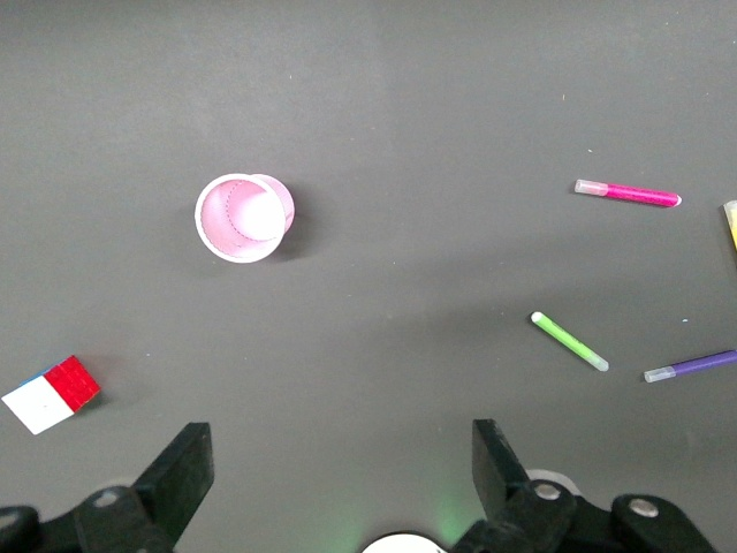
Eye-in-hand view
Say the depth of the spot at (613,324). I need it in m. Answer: 0.599
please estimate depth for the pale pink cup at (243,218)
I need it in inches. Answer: 21.2
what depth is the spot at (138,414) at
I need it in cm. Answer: 60.9
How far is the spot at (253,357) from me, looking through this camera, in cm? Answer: 59.3
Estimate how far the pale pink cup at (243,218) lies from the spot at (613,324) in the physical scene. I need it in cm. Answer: 50.3
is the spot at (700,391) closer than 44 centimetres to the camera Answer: No.
